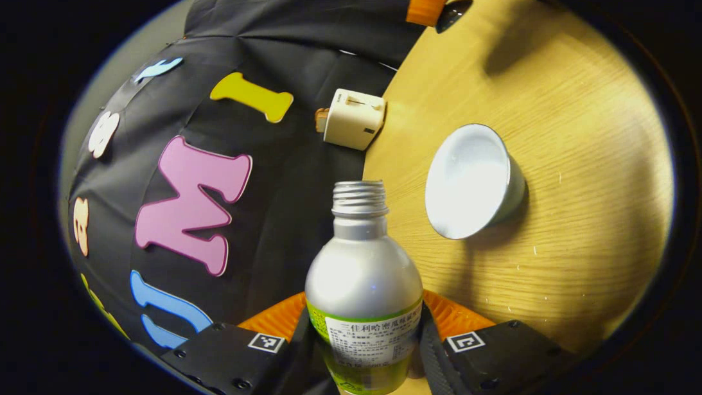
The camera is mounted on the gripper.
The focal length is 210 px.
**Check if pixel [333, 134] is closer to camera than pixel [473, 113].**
no

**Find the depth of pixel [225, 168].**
about 49.0 cm

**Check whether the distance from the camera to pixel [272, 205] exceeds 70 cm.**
no

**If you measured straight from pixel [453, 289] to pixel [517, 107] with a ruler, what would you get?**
about 19.9 cm

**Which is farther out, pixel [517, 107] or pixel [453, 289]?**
pixel [453, 289]

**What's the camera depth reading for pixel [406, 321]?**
about 8.1 cm

